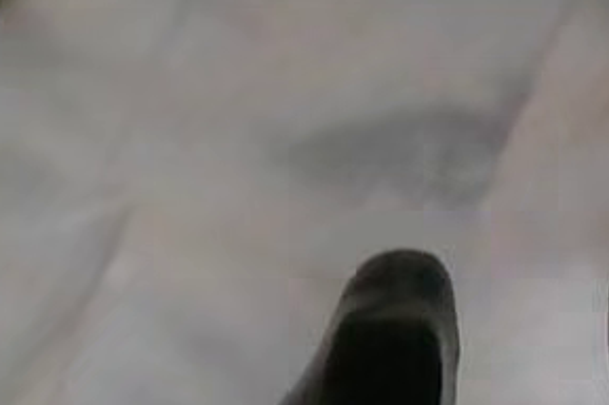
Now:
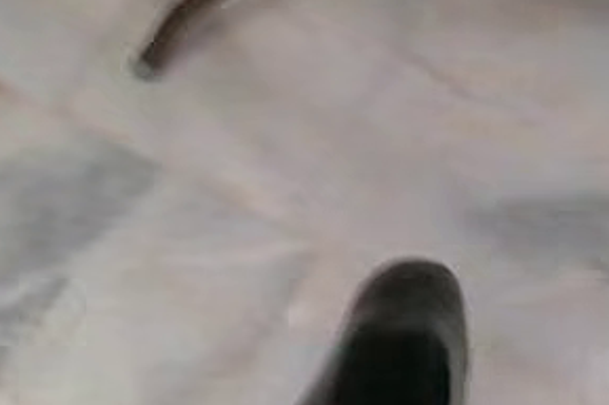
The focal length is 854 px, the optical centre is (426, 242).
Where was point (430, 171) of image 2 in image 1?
[234, 114]
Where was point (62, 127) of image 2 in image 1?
out of view
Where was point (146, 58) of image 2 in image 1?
out of view
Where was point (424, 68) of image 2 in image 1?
[219, 12]
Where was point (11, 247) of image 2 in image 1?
out of view
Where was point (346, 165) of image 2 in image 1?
[150, 119]
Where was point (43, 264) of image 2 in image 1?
out of view
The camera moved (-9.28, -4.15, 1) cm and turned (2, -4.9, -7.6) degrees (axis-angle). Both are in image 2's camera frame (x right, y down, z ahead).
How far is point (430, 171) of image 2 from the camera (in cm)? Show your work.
Match in image 1: (234, 114)
Lens distortion: small
Without the rotation = (234, 114) rotated by (-2, 4.9, 7.6) degrees = (326, 127)
Parallax in x = 326 − 430 = -104 px
Pixels from centre = 326 − 426 = -100 px
Depth = (focal length × move right − pixels from centre × move ahead) / parallax = (854 × (-9.28) − (-100) × 1) / (-104) = (-7925.12 − (-100)) / (-104) = -7825.12 / (-104) = 75.2 cm
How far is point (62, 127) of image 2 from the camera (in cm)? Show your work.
Match in image 1: out of view, so can't triangulate
Depth ≈ 83.3 cm
